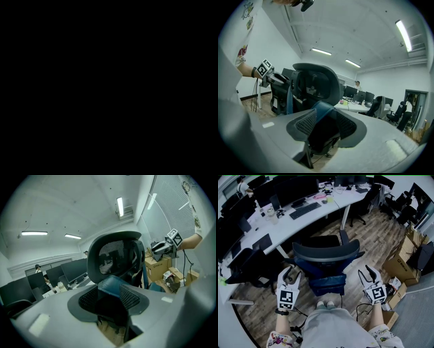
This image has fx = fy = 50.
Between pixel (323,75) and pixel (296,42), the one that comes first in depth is pixel (323,75).
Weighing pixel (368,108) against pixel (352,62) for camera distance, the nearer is pixel (368,108).
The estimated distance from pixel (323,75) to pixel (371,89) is 3.59 metres.
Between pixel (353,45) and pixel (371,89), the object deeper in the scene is pixel (371,89).
